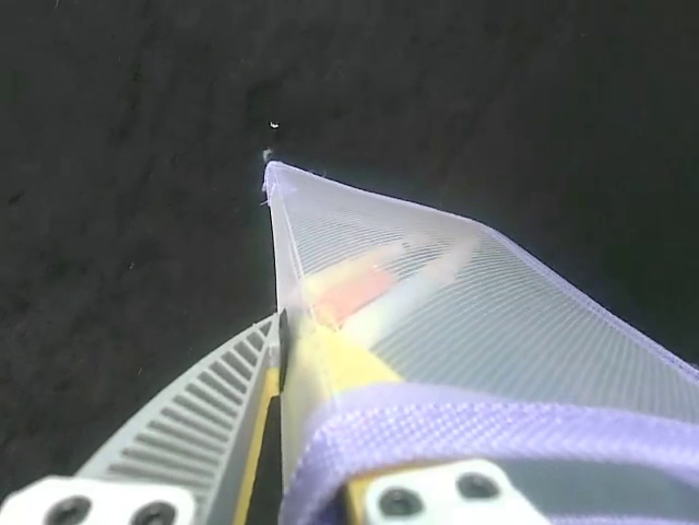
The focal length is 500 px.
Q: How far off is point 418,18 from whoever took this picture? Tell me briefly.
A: The camera's distance to point 418,18 comes out to 11.1 inches.
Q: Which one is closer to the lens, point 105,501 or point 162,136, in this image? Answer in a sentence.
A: For point 105,501 versus point 162,136, closer to the camera is point 105,501.
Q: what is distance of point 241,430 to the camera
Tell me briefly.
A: The depth of point 241,430 is 3.6 inches.
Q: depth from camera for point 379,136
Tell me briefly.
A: The camera depth at point 379,136 is 11.0 inches.
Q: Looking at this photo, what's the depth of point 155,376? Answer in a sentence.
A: Relative to the camera, point 155,376 sits at a depth of 10.5 inches.
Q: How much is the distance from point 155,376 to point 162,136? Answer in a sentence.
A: Taking depth into account, point 155,376 and point 162,136 are 5.1 inches apart.
